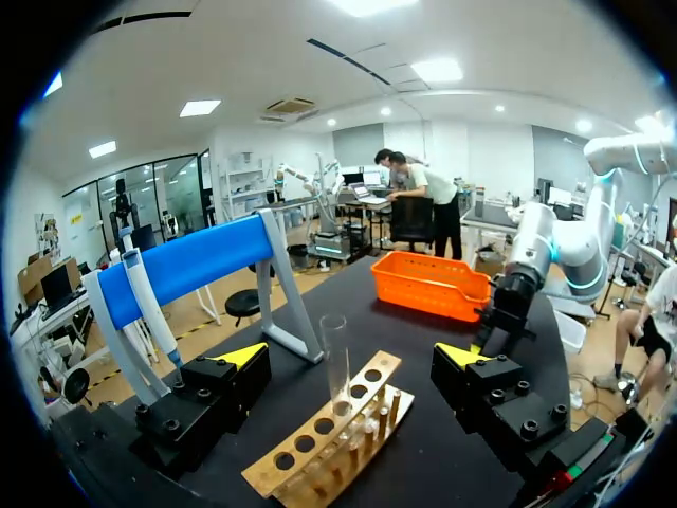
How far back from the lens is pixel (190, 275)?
That's 231 mm.
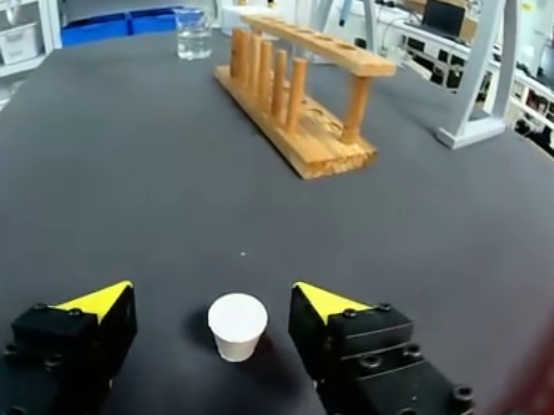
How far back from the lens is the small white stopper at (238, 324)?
That's 108 mm.
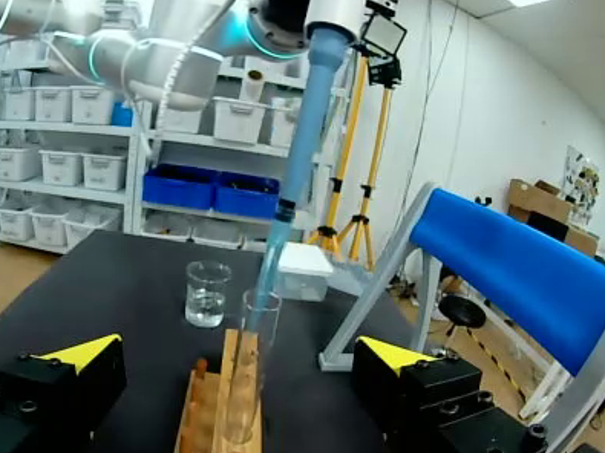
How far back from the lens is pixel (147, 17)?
That's 1800 mm.
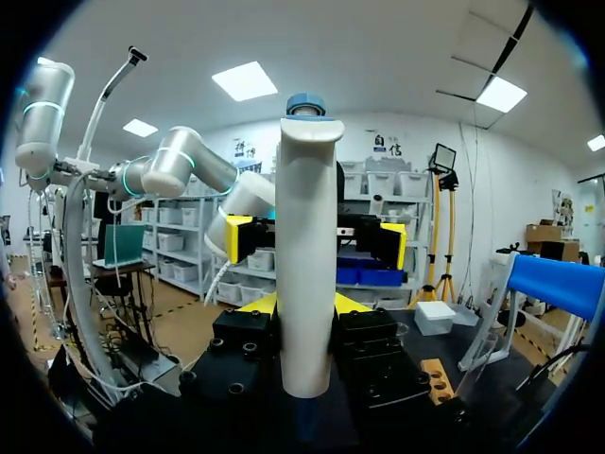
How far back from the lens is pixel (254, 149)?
That's 2724 mm.
